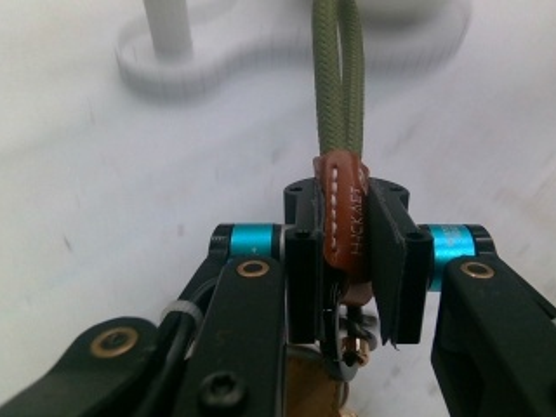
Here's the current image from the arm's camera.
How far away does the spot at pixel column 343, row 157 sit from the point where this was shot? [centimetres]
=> It's 10.3 centimetres away.
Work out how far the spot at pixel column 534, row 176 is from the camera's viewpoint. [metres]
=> I'd estimate 0.191 metres.
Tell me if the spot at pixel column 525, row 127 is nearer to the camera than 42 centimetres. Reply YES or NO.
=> YES.
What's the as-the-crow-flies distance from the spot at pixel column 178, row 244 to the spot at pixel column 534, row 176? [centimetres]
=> That's roughly 18.4 centimetres.
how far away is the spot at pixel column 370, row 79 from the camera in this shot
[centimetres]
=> It's 22.9 centimetres away.
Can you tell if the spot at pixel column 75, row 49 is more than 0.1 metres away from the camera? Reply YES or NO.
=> YES.
